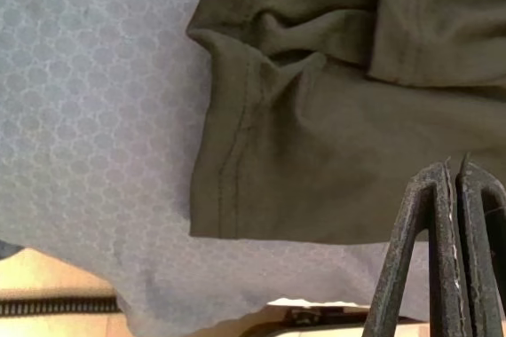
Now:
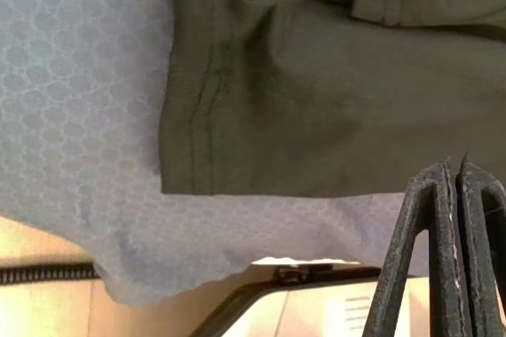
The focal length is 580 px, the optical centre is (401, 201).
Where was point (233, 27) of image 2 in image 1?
[263, 91]
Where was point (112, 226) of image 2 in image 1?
[141, 265]
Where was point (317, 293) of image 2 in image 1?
[328, 335]
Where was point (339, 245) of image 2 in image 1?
[352, 289]
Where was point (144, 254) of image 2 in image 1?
[168, 292]
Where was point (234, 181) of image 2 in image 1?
[258, 227]
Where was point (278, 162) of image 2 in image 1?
[299, 211]
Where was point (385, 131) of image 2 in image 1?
[400, 185]
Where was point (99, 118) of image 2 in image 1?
[138, 165]
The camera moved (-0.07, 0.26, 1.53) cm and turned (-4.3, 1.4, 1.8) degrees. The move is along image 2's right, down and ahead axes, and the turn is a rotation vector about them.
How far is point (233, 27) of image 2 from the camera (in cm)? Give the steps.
Match in image 1: (263, 91)
Lens distortion: small
Without the rotation = (263, 91) rotated by (4.3, -1.4, -1.8) degrees = (241, 49)
Parallax in y = 49 - 27 = 22 px
Pixels from centre = 49 - 201 = -152 px
Depth = (focal length * move down - pixels from centre * move ahead) / parallax = (580 * 0.26 - (-152) * 1.53) / 22 = (150.8 - (-232.56)) / 22 = 383.36 / 22 = 17.4 cm
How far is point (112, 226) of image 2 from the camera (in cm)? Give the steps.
Match in image 1: (141, 265)
Lens distortion: small
Without the rotation = (141, 265) rotated by (4.3, -1.4, -1.8) degrees = (127, 230)
Parallax in x = 127 - 112 = 15 px
Pixels from centre = 127 - 401 = -274 px
Depth = (focal length * move right - pixels from centre * move ahead) / parallax = (580 * (-0.07) - (-274) * 1.53) / 15 = (-40.6 - (-419.22)) / 15 = 378.62 / 15 = 25.2 cm
